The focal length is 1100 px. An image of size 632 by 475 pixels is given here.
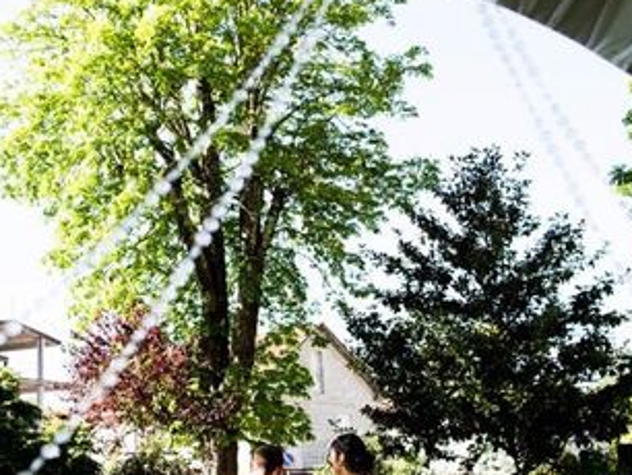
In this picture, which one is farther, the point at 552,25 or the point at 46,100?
the point at 46,100

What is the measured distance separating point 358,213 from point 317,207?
2.97ft

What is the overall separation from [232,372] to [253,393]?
0.55 meters

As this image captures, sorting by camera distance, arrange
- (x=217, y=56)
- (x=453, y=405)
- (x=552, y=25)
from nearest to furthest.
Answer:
1. (x=552, y=25)
2. (x=217, y=56)
3. (x=453, y=405)

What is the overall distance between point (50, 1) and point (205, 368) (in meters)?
7.83

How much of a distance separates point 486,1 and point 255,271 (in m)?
16.9

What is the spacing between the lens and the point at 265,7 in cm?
2084

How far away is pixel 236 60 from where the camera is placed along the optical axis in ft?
67.0

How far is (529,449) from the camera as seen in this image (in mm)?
24975

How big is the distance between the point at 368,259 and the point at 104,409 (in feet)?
26.0

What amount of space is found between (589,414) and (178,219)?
1078cm

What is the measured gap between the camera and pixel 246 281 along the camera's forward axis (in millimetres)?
21068

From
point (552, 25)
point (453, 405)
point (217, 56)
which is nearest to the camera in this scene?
point (552, 25)

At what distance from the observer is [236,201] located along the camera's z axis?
836 inches

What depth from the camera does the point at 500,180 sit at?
27.3 meters

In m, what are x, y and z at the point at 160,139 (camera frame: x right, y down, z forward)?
(-3.02, -1.90, 21.28)

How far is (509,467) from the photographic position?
2715cm

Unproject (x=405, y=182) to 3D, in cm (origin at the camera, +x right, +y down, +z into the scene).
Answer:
(183, -112, 2275)

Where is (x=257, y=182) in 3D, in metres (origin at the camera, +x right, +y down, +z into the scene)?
(-1.13, -1.04, 21.02)

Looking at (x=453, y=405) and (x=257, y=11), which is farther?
(x=453, y=405)

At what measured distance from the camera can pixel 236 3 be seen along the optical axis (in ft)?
66.9

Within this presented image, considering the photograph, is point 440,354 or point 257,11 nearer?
point 257,11

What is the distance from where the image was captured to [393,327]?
1037 inches
